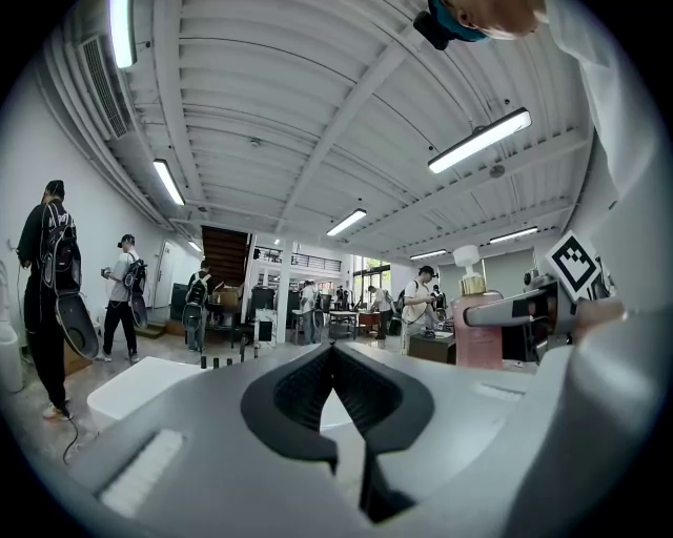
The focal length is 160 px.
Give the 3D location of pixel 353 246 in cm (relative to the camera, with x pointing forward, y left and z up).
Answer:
(503.4, -63.4, 63.8)

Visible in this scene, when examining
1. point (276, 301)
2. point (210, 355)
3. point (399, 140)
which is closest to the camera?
point (399, 140)

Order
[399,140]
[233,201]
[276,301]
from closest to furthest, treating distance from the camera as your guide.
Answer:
1. [399,140]
2. [233,201]
3. [276,301]

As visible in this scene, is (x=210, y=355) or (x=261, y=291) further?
(x=261, y=291)

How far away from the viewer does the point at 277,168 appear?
2015 millimetres

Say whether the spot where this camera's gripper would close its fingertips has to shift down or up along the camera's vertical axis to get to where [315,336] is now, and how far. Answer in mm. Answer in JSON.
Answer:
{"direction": "down", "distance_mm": 1667}

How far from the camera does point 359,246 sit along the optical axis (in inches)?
201.19

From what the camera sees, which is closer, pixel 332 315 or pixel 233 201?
pixel 233 201

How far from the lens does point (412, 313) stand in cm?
204.0

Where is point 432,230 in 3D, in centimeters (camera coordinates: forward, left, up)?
(364.6, -253.5, 91.7)

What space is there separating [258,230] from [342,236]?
2.290 metres

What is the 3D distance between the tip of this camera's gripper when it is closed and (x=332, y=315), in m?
4.491

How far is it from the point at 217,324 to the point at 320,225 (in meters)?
3.432

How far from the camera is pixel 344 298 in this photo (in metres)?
5.204

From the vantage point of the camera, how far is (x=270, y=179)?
2235 millimetres

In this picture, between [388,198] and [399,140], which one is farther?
[388,198]

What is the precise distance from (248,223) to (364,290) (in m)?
4.385

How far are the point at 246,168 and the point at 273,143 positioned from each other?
2.252 feet

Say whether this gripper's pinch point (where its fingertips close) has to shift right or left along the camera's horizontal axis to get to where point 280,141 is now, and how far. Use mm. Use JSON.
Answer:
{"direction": "left", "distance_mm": 652}

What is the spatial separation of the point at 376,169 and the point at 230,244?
4.240 metres

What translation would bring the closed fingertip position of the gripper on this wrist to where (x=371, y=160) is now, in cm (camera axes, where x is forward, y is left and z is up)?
(171.2, -48.5, 144.5)

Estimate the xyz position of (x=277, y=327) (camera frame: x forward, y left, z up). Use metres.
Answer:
(3.580, 1.379, -1.485)

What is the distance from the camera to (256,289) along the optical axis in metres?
3.764

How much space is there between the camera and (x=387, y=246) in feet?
16.724

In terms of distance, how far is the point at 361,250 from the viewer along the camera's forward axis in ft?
16.875

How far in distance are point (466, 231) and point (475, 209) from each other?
1020mm

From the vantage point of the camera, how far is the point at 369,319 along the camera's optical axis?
191.41 inches
